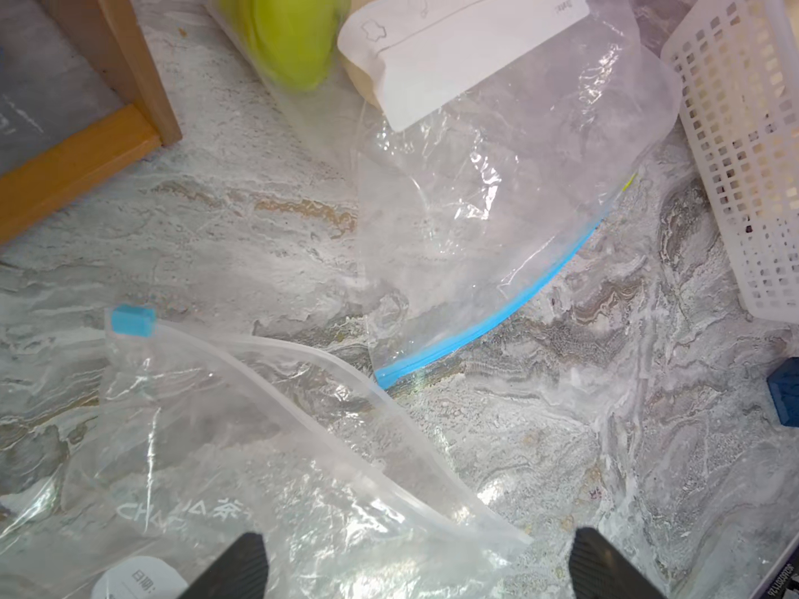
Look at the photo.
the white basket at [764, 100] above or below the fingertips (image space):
above
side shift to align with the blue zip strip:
left: 0.009 m
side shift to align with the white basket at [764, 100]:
right: 0.278 m
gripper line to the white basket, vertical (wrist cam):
up: 0.106 m
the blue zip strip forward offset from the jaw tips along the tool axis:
0.157 m
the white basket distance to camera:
0.307 m
